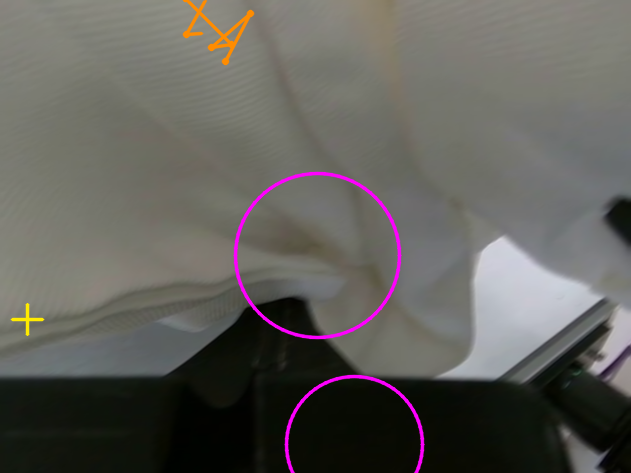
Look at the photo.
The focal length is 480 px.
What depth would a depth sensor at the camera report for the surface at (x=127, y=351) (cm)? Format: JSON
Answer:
{"answer_cm": 13.2}
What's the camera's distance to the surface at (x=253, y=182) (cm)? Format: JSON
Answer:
{"answer_cm": 11.8}
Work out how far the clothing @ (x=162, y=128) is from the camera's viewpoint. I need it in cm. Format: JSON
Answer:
{"answer_cm": 10.6}
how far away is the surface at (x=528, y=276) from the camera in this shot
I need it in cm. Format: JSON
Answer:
{"answer_cm": 29.8}
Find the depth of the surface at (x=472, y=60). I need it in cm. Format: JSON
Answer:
{"answer_cm": 8.9}
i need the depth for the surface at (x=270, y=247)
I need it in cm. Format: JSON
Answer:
{"answer_cm": 13.3}
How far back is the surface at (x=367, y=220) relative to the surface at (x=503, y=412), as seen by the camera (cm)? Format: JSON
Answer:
{"answer_cm": 9.7}
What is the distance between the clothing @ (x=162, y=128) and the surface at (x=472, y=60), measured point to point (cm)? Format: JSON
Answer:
{"answer_cm": 6.6}
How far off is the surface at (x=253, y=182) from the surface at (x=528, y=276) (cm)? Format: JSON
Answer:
{"answer_cm": 23.5}
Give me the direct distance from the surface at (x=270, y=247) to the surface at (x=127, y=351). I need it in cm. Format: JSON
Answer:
{"answer_cm": 5.0}
